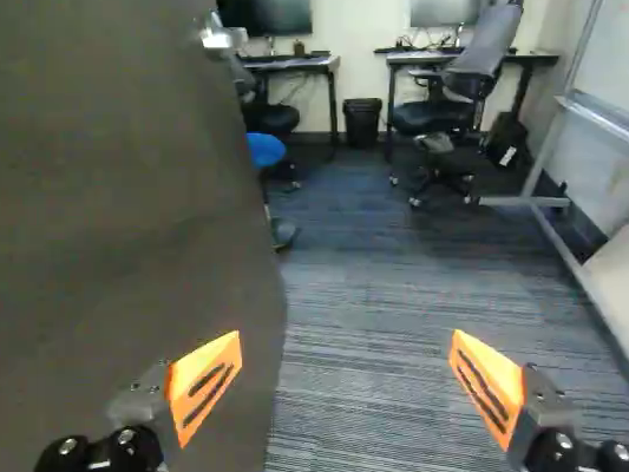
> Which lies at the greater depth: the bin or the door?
The bin.
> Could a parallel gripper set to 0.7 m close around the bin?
Yes.
